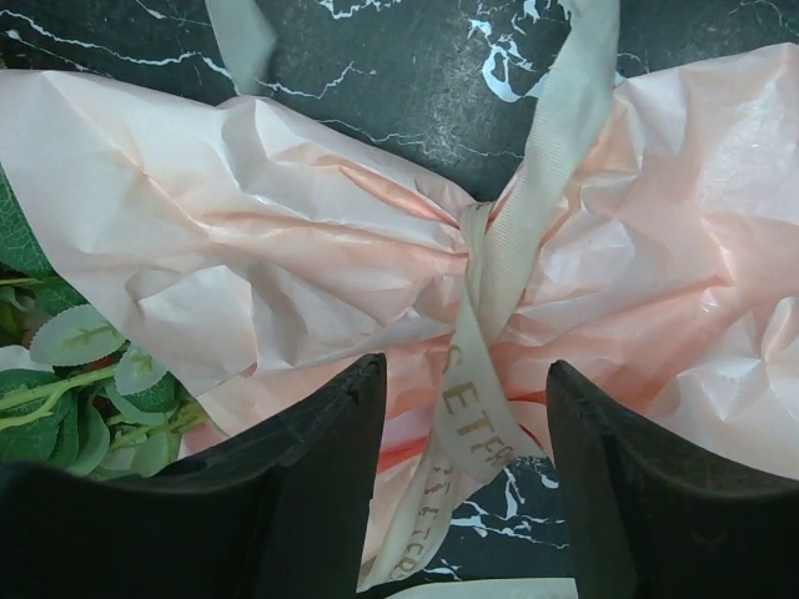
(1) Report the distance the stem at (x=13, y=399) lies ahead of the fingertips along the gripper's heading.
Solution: about 0.030 metres
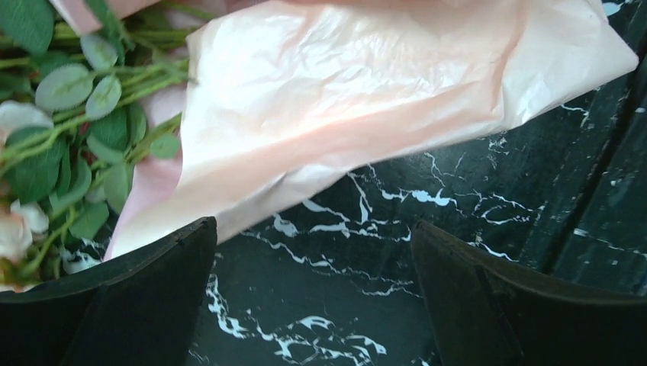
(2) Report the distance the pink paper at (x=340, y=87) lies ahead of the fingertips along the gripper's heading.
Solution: about 0.075 metres
